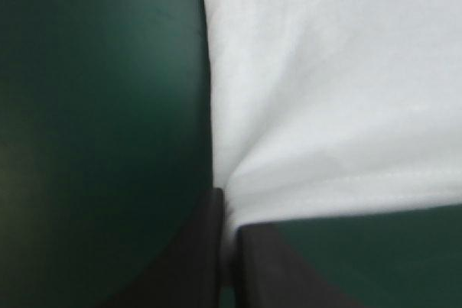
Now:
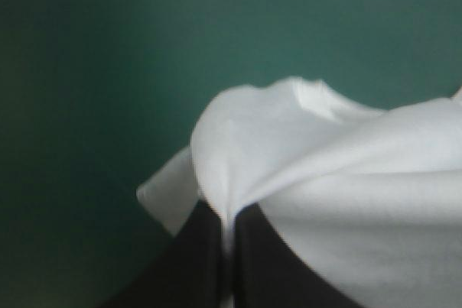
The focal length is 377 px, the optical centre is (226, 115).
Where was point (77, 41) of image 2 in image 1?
out of view
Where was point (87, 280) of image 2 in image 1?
out of view
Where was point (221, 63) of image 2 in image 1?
out of view
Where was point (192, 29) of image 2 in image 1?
out of view
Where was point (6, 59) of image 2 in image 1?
out of view
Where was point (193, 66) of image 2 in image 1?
out of view
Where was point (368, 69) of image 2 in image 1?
out of view
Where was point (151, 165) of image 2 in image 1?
out of view
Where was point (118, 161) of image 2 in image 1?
out of view
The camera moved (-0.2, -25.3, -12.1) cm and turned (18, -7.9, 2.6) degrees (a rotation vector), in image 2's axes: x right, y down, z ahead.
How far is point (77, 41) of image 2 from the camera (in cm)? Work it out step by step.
Match in image 1: out of view, so can't triangulate
Depth ≈ 38.9 cm
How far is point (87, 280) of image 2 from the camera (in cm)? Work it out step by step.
Match in image 1: out of view, so can't triangulate
Depth ≈ 32.9 cm
